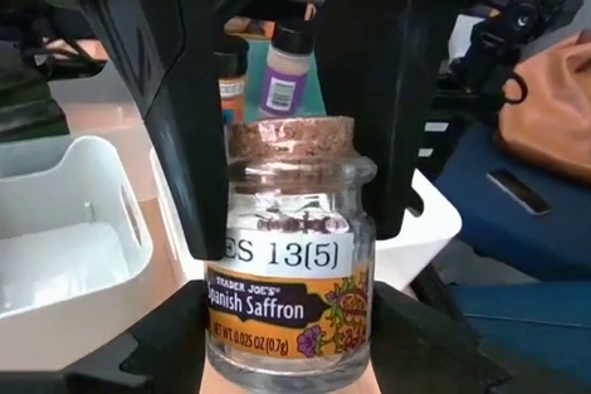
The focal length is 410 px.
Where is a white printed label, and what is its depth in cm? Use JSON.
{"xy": [265, 253], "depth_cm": 8.1}
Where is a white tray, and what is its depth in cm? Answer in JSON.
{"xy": [55, 218], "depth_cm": 31.9}
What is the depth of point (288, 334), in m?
0.08
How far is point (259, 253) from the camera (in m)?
0.08
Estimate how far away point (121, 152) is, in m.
0.32
